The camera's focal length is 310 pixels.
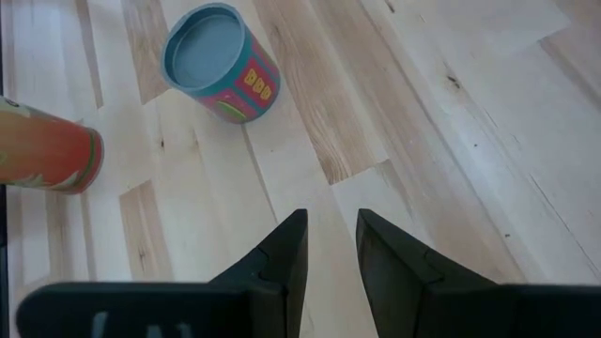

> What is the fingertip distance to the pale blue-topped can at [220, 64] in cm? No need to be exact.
Around 14 centimeters.
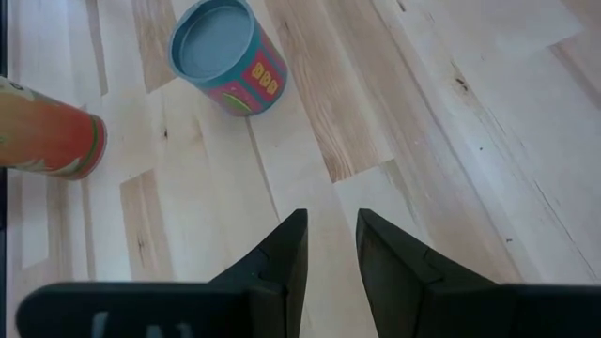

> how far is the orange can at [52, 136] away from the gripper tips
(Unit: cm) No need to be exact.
Around 25 centimeters.
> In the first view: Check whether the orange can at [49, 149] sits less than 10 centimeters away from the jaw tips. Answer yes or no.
No.
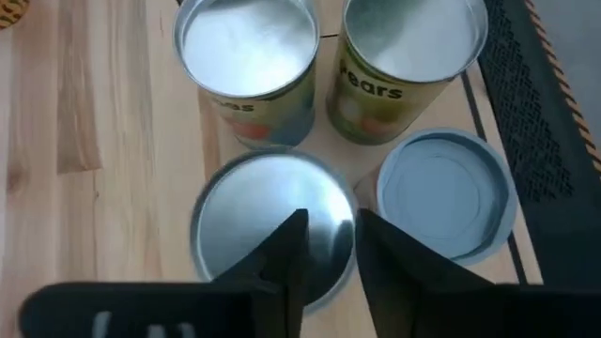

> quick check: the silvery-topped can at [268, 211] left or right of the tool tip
Left.
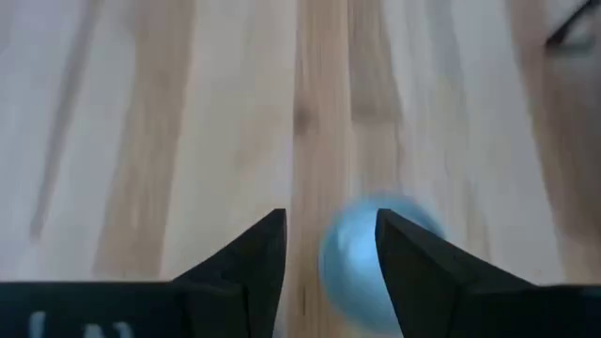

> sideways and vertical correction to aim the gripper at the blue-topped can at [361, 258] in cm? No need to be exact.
Right: 3 centimeters / down: 7 centimeters.
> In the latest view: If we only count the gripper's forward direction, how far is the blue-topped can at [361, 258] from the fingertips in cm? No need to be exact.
Around 7 centimeters.
